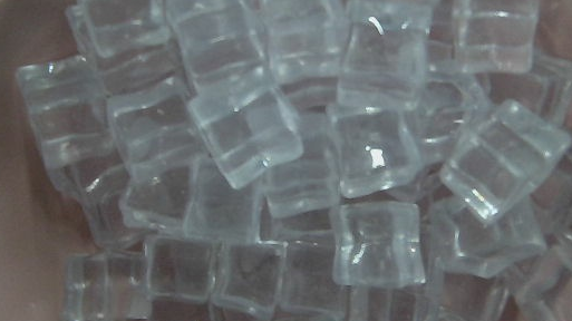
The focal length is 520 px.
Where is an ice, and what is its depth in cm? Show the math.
Pixel: (505, 157)
Edges: (463, 200), (539, 118)
Apparent size = sqrt((539 - 463)^2 + (200 - 118)^2) = 112 px
Real size ≈ 3.0 cm
Depth = focal length * real size / apparent size = 520 * 3.0 / 112 = 13.9 cm
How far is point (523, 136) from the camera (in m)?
0.138
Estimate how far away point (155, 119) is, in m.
0.152
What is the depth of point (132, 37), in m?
0.138
